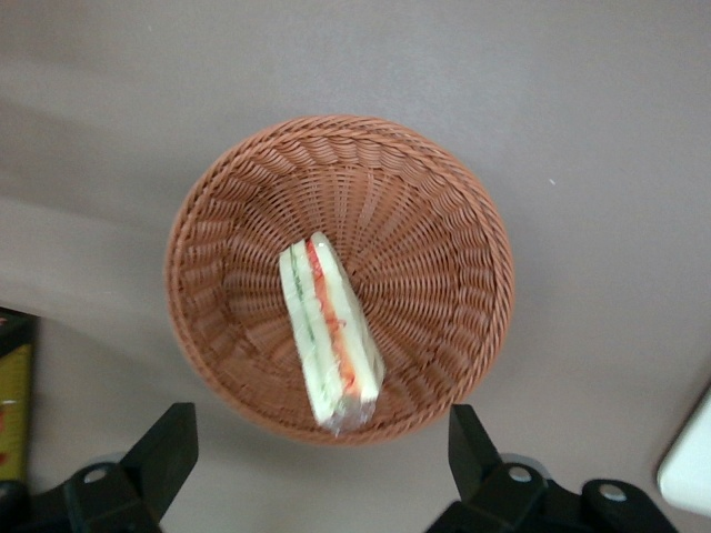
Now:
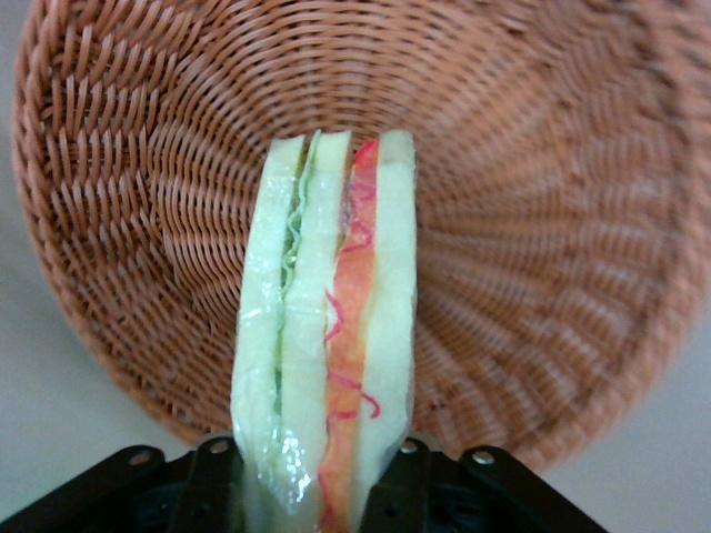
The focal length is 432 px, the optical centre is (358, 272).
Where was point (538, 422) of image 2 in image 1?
[478, 341]
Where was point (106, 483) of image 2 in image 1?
on the gripper
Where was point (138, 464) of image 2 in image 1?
on the gripper
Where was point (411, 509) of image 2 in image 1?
on the gripper
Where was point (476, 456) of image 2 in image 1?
on the gripper
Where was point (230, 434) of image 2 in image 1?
on the gripper
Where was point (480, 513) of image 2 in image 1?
on the gripper
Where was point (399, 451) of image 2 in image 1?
on the gripper
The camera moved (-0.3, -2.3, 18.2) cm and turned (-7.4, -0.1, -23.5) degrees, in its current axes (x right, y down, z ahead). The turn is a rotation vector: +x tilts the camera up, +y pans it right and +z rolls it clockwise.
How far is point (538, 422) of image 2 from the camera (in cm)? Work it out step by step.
Same point in image 1: (478, 341)
Lens distortion: small
With the camera's turn undone = (478, 341) rotated by (7.4, 0.1, 23.5) degrees = (451, 327)
Disparity in y = 327 - 422 = -95 px
Pixels from centre = 327 - 272 = 55 px
Depth = (focal length · move down - pixels from centre · move ahead) / disparity = (432 · (-2.3) - 55 · 18.2) / (-95) = (-993.6 - 1001) / (-95) = -1994.6 / (-95) = 21.0 cm
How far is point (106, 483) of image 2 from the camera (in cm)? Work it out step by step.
Same point in image 1: it moves with the camera, so can't triangulate
Estimated depth ≈ 10.0 cm
